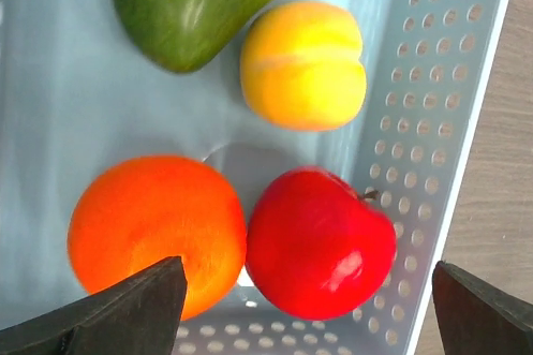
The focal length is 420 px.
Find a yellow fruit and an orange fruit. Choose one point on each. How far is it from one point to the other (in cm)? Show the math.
Yellow fruit: at (304, 77), depth: about 18.9 cm
Orange fruit: at (150, 209), depth: about 17.0 cm
Offset across the image: about 8.6 cm
Depth offset = 18.9 - 17.0 = 1.9 cm
Straight-line distance = sqrt(offset across the image^2 + depth offset^2) = sqrt(8.6^2 + 1.9^2) = 8.8 cm
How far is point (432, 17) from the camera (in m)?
0.23
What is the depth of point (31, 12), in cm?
17.6
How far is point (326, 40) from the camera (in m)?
0.19
